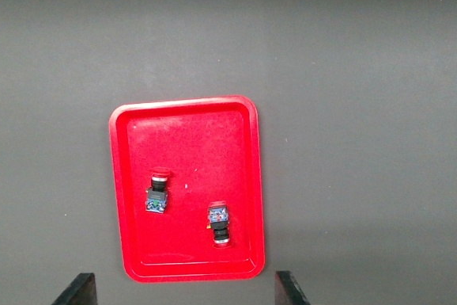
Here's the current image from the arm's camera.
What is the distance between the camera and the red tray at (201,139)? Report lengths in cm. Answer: 56.8 cm or so.
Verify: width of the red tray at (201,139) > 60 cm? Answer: no
